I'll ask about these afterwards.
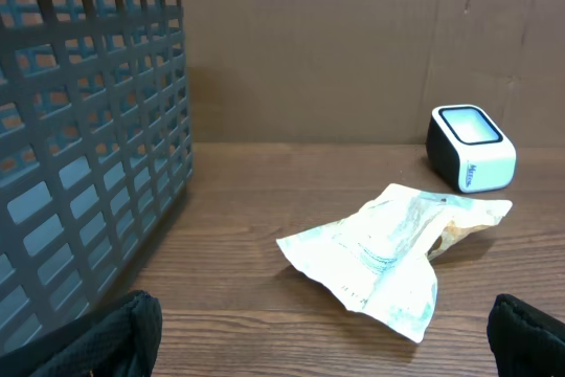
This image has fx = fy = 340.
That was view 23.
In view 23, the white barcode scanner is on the right.
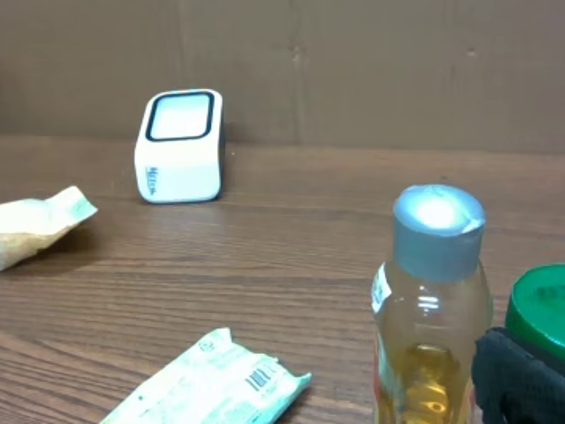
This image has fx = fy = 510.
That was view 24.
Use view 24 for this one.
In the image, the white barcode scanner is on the left.
